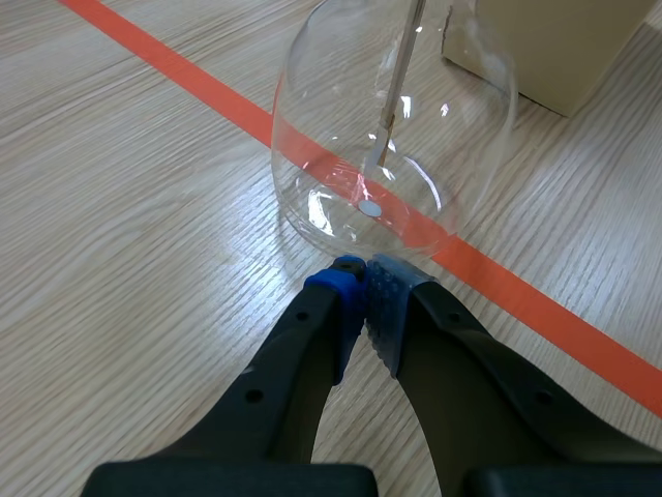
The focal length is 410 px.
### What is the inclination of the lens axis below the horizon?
56 deg.

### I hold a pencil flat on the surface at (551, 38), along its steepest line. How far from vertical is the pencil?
1 deg.

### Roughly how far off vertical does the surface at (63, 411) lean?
90 deg.

